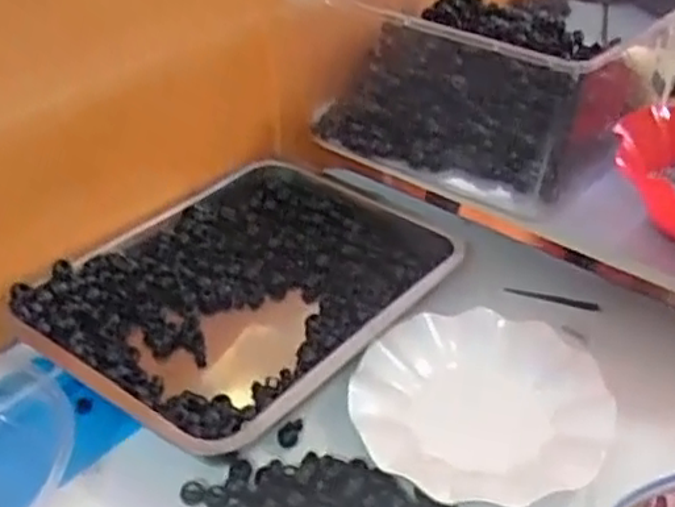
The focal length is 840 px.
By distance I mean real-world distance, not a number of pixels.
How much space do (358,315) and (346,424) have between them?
0.379ft

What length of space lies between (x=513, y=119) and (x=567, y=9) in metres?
0.46

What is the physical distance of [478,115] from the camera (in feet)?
2.50

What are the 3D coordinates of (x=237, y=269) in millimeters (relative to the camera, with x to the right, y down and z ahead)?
(-84, 14, 716)

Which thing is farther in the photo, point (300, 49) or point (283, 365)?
point (300, 49)

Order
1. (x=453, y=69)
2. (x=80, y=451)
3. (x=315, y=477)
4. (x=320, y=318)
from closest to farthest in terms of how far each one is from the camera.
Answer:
1. (x=315, y=477)
2. (x=80, y=451)
3. (x=320, y=318)
4. (x=453, y=69)

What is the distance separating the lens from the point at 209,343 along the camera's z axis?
0.66 meters

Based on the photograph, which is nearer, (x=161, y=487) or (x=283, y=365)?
(x=161, y=487)

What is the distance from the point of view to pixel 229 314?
0.69 meters

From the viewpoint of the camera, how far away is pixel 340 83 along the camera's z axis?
778 mm

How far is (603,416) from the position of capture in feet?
1.94

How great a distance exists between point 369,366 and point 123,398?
0.17 meters

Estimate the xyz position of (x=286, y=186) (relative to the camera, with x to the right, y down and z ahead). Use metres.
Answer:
(-0.047, -0.062, 0.787)

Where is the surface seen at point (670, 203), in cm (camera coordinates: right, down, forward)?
(24.8, -3.7, 61.1)

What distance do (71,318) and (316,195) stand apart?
9.65 inches

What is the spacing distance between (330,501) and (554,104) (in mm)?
459

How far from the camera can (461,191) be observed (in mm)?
732

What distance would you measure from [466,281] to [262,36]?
0.27 m

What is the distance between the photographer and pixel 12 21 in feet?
2.19

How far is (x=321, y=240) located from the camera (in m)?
0.74

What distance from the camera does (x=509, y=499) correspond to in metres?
0.52

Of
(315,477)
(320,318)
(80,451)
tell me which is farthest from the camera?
(320,318)
